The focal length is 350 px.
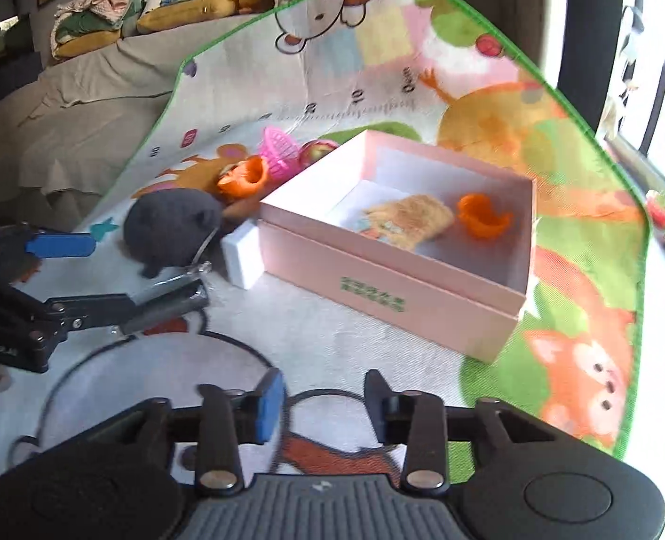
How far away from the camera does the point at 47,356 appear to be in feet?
0.37

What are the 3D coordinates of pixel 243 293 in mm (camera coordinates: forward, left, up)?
(279, 72, -19)

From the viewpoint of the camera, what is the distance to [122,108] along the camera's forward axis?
1099mm

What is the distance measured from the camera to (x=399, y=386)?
21.9 centimetres

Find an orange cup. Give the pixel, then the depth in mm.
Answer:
(481, 214), 337 mm

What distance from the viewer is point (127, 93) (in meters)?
1.26

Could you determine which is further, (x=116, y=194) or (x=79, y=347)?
(x=116, y=194)

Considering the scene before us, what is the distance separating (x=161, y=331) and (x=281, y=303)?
0.10m

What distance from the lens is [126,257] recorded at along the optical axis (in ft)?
0.99

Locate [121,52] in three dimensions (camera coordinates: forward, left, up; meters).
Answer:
(1.174, 0.959, 1.033)

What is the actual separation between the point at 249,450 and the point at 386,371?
104 mm

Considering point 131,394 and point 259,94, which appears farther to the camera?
point 259,94

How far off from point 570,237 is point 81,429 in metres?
0.52

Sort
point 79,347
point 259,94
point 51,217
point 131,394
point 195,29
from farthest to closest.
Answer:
point 195,29 → point 51,217 → point 259,94 → point 79,347 → point 131,394

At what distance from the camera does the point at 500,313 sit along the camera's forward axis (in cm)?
19.9

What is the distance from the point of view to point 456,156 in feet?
1.13

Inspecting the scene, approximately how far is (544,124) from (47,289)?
0.66 m

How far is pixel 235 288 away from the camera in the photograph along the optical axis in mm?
283

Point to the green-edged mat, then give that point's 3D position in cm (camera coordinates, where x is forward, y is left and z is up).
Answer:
[364,333], at (25.2, -2.3, -4.6)
